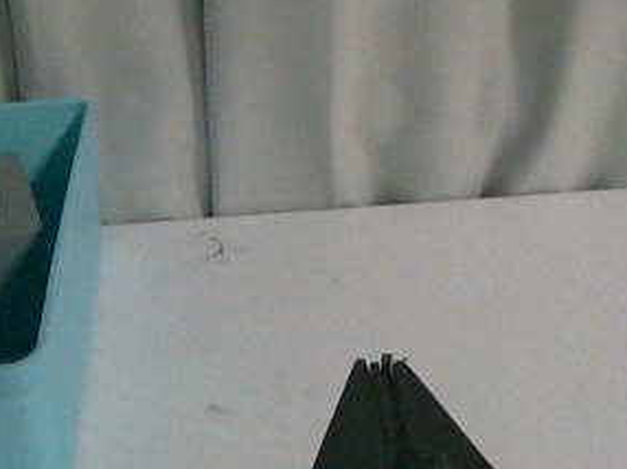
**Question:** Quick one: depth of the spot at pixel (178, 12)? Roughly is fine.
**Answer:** roughly 509 mm

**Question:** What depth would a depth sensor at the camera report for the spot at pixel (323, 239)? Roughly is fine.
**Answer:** roughly 583 mm

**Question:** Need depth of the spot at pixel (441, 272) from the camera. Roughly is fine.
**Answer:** roughly 555 mm

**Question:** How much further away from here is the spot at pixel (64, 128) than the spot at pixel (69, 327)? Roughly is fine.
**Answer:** roughly 111 mm

